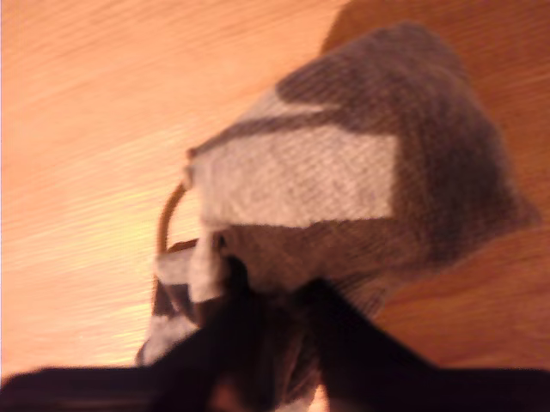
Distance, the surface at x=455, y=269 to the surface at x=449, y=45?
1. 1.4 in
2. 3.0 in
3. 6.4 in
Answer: 2.
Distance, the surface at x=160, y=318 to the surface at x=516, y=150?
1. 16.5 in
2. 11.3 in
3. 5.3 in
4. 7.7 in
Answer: 3.
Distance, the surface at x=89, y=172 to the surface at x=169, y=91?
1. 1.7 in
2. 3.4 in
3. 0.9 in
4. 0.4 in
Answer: 1.
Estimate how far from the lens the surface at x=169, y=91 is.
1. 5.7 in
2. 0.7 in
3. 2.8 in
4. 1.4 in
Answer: 1.
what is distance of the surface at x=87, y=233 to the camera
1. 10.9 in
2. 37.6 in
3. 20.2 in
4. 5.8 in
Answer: 4.
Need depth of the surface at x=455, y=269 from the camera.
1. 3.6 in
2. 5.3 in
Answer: 2.
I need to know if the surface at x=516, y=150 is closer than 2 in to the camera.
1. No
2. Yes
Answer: 1.
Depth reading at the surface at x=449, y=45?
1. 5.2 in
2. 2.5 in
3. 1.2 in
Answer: 1.
